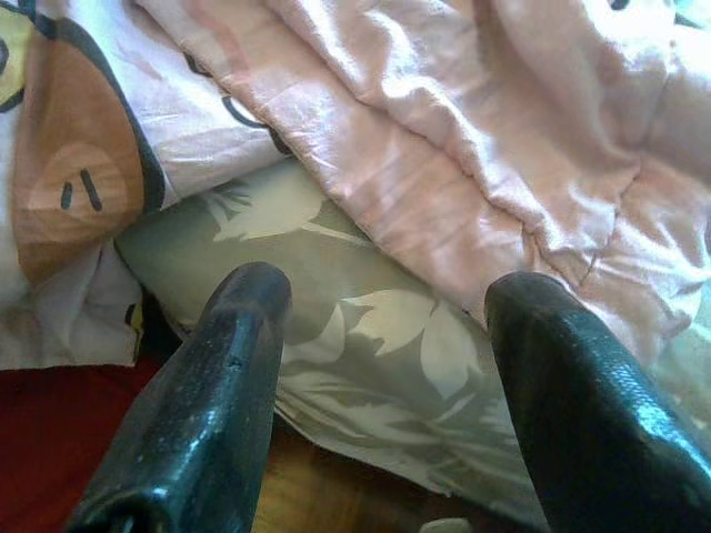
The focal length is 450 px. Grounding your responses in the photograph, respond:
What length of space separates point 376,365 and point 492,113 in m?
0.144

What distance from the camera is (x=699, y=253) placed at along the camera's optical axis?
195 mm

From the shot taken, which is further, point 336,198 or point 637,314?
point 336,198

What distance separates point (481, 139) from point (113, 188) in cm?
17.3

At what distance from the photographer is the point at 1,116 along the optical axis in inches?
7.76

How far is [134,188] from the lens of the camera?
206mm

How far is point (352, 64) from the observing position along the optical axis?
224 mm

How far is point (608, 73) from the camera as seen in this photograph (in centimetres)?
20.3

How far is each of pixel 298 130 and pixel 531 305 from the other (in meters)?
0.172

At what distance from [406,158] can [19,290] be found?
0.198 m

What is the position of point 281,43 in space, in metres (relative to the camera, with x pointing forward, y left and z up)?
(0.228, 0.037, 0.114)

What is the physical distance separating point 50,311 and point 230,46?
0.176m

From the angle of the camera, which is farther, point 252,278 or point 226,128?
point 226,128

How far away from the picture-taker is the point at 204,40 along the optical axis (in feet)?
0.754

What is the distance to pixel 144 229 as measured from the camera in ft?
0.817

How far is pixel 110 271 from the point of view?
0.271 m

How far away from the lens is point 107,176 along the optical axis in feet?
0.656

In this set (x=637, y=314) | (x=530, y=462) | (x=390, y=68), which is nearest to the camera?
(x=530, y=462)

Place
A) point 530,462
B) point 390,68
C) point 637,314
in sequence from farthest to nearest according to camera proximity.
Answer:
point 390,68 → point 637,314 → point 530,462

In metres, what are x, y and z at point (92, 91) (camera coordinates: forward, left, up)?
(0.199, 0.118, 0.078)

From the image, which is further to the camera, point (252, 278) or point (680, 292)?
point (680, 292)

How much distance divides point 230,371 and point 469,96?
203mm

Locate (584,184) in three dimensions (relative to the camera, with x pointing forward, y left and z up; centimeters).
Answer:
(20.7, -10.8, 3.8)
